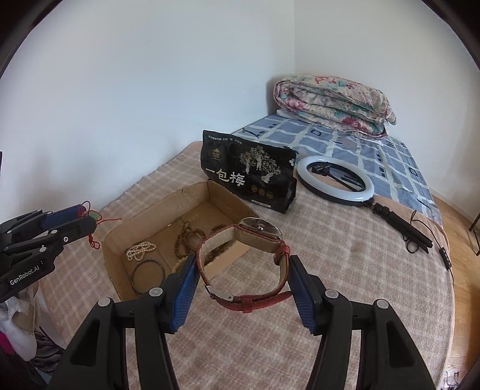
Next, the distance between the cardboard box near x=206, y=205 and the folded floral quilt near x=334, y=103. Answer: ~93.6 cm
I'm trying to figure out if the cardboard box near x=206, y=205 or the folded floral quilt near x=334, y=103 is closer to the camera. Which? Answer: The cardboard box
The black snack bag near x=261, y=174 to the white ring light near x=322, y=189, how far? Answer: ~16.9 cm
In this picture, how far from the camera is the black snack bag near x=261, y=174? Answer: ~38.2 cm
